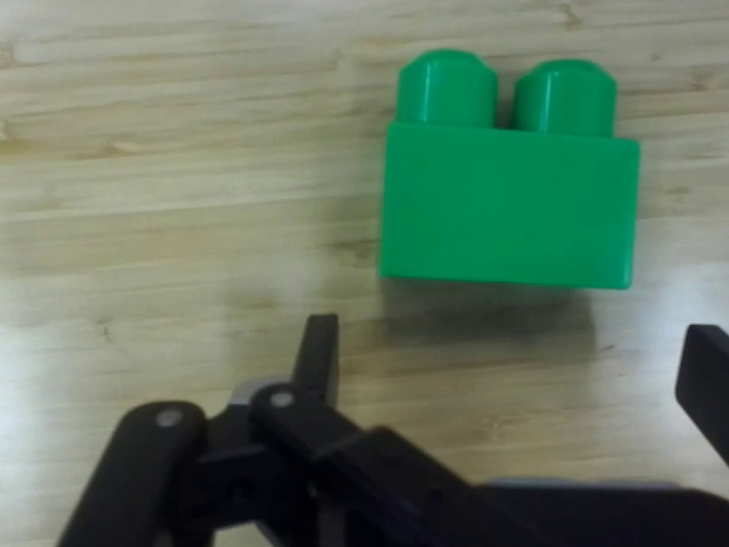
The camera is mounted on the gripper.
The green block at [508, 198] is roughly 6.3 cm across.
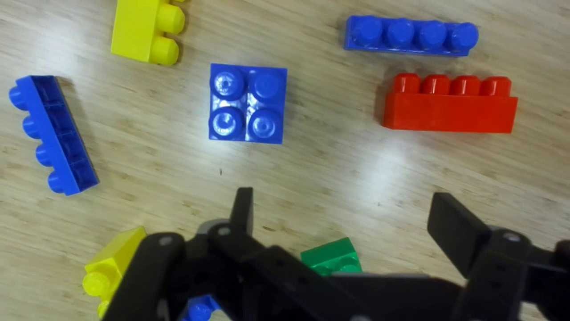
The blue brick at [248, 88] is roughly 6.0 cm across.
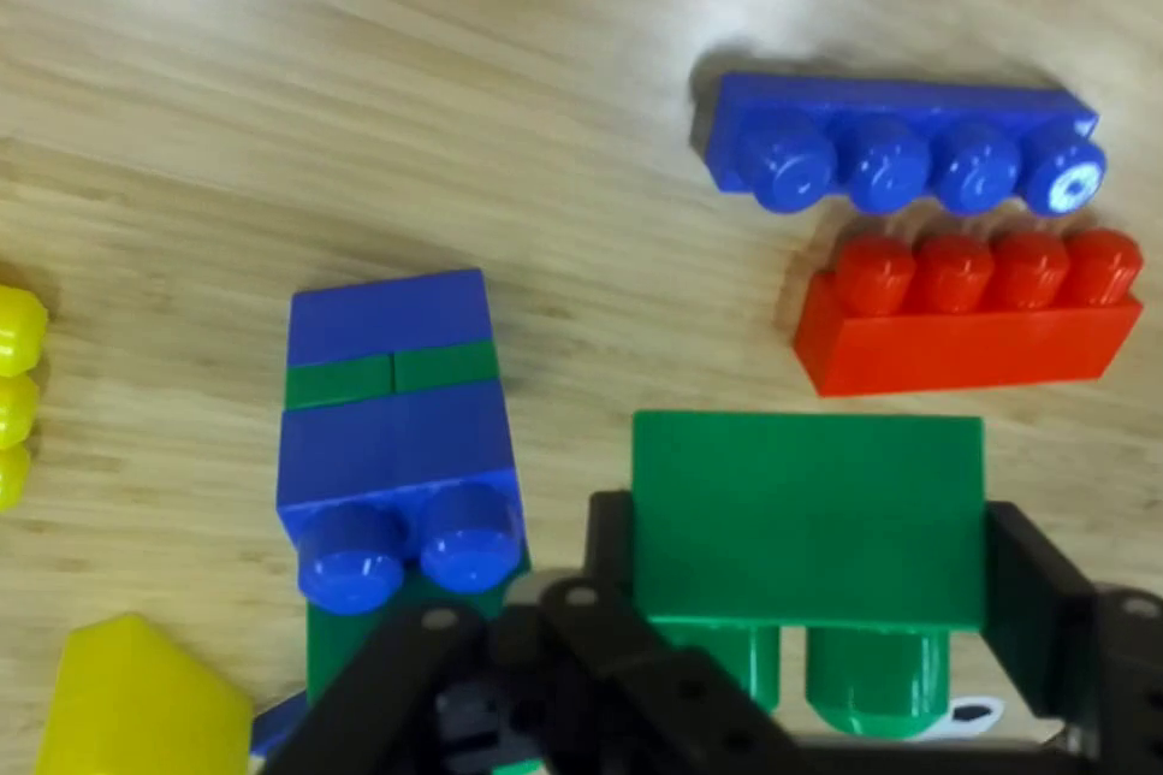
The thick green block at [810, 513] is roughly 3.6 cm across.
